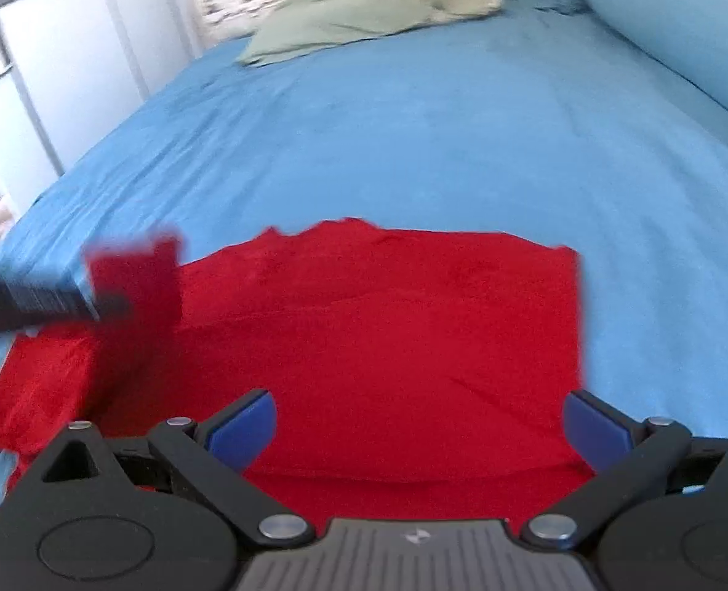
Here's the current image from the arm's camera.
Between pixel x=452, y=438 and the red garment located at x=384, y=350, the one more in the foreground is pixel x=452, y=438.
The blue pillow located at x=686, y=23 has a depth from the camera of 417 millimeters.
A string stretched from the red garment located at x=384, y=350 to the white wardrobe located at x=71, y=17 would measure 1416 millimeters.
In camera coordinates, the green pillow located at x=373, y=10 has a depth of 923 millimeters.
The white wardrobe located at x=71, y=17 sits 963 millimeters from the camera.
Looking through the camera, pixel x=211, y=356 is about 304 millimeters away.
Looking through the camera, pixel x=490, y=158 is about 449 millimeters away.
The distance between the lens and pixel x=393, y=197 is 421 millimeters.
